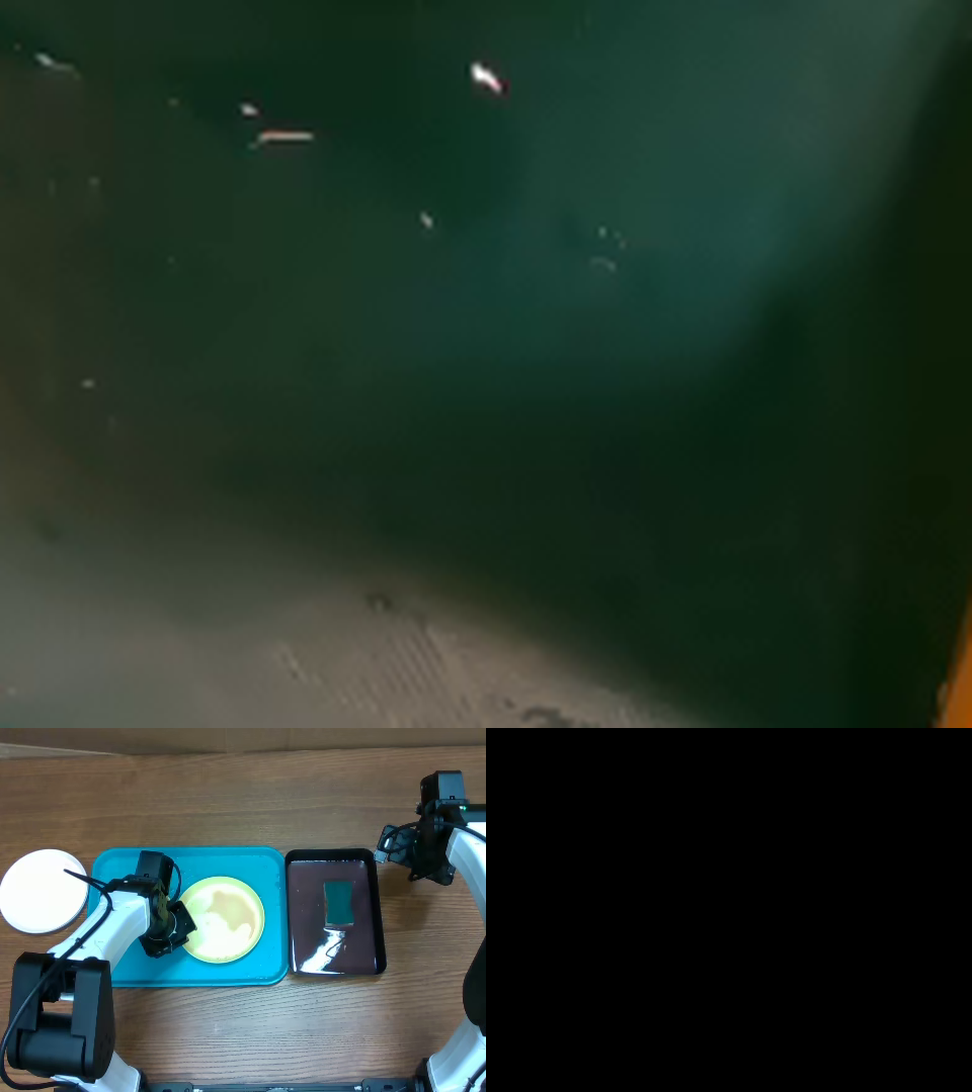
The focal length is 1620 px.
Operator: Judge whether the surface at (x=533, y=631) lies more than 6 inches away from the camera. Return a boolean.
Robot: false
Operator: does the tray floor near (x=72, y=151) exceed 2 inches in distance from the camera
Return a boolean.
Robot: true
Operator: Checking: how far is the surface at (x=350, y=576) from the tray floor near (x=72, y=151)? In inches, please. Roughly is fine. Don't use digits.
Robot: one inch
